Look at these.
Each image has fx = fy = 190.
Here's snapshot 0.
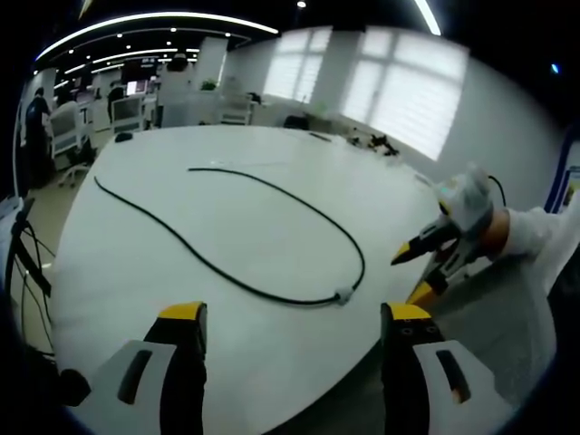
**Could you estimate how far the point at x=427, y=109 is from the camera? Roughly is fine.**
162 cm

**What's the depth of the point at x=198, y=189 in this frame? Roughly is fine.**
41 cm

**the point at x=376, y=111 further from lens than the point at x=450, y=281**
yes

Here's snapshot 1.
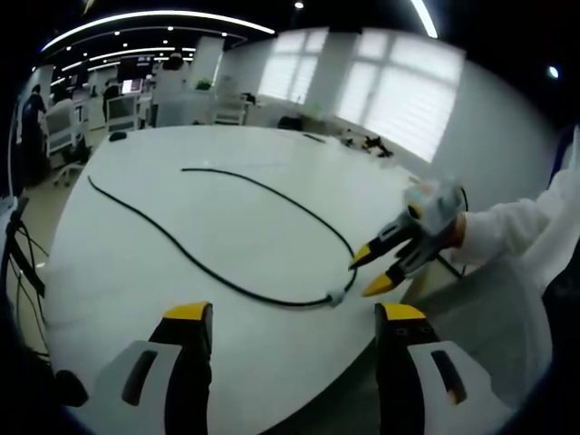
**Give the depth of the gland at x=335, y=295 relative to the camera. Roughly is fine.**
27 cm

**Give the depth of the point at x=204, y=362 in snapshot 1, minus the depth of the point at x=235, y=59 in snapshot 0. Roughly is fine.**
-402 cm

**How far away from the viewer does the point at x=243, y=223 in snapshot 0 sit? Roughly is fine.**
37 cm

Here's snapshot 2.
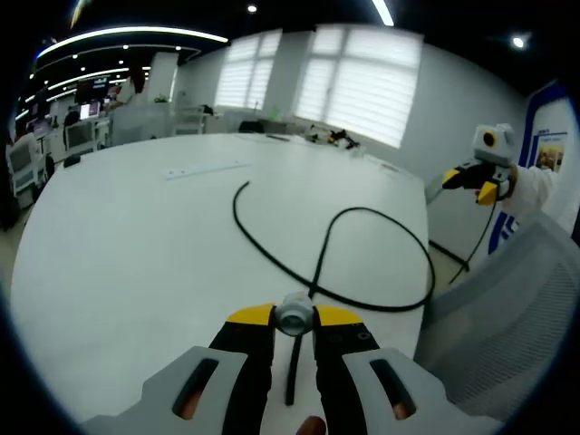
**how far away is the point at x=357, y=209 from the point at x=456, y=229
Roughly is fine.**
232 cm

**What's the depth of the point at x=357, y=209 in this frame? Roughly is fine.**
48 cm

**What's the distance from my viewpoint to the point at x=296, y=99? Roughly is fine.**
248 cm

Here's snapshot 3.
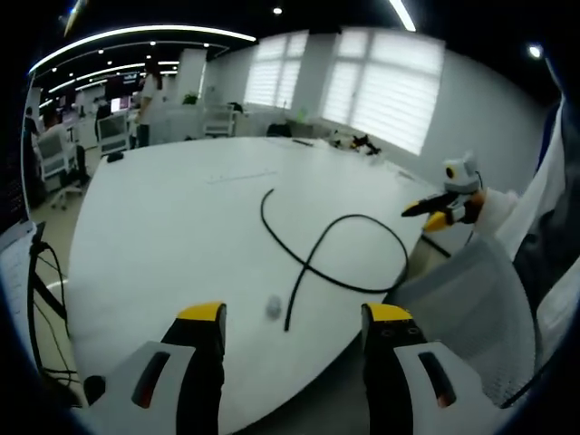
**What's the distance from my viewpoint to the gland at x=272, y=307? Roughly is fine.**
28 cm

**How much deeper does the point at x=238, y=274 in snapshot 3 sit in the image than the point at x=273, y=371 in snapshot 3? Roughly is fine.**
13 cm

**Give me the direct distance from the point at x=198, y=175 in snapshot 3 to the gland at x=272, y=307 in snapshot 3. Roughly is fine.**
53 cm

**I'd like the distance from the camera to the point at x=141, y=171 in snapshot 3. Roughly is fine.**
55 cm

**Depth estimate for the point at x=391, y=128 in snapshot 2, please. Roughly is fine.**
193 cm

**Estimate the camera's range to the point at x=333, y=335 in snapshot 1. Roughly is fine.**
23 cm

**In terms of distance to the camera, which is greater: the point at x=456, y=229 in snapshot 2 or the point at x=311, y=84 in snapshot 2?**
the point at x=311, y=84 in snapshot 2

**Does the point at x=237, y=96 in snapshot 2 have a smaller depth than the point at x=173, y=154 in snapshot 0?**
no

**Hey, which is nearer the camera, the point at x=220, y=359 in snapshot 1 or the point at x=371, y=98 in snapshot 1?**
the point at x=220, y=359 in snapshot 1

